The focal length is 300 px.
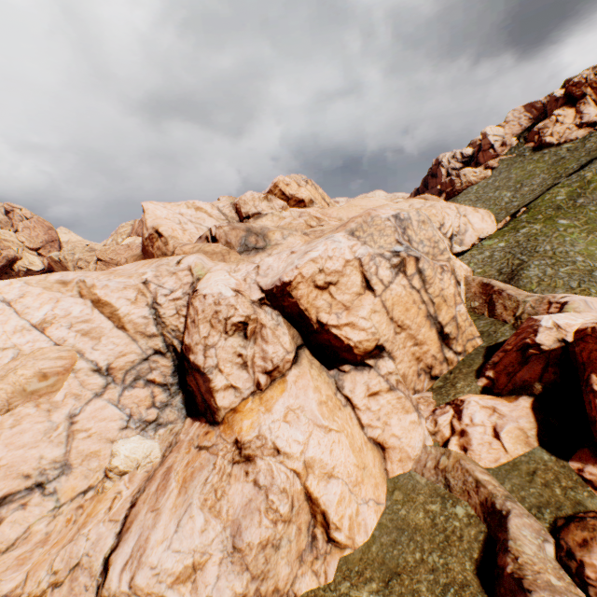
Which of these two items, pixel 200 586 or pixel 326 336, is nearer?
pixel 200 586

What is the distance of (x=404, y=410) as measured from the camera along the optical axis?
2100 cm

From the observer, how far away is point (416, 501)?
17234 millimetres

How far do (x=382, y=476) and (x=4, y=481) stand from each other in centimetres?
2524

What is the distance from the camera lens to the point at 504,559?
501 inches

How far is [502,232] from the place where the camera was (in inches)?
1674

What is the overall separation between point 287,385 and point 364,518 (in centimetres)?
870

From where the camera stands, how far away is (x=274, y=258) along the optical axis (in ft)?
92.3

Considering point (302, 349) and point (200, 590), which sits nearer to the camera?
point (200, 590)

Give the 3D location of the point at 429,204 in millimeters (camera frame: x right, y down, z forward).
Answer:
(18578, -13289, 42312)

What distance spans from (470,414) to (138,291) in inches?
1091

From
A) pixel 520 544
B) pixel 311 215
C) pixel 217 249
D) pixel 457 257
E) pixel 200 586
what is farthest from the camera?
pixel 457 257

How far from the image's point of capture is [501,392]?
2205 centimetres

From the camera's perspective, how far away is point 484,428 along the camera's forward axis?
19.2 meters

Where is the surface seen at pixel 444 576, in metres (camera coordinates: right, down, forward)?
(6.59, 12.56, 13.47)

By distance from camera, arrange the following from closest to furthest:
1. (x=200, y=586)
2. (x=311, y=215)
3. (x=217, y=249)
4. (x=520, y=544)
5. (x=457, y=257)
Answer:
(x=520, y=544) → (x=200, y=586) → (x=217, y=249) → (x=311, y=215) → (x=457, y=257)

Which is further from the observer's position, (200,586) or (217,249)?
(217,249)

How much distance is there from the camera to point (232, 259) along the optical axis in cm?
3078

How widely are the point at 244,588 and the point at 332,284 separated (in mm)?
17731

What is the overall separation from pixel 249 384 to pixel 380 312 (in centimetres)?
1111

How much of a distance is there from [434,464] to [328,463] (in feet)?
22.3

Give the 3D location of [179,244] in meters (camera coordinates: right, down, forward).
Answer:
(-13.05, -5.88, 32.75)

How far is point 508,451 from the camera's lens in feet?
58.9
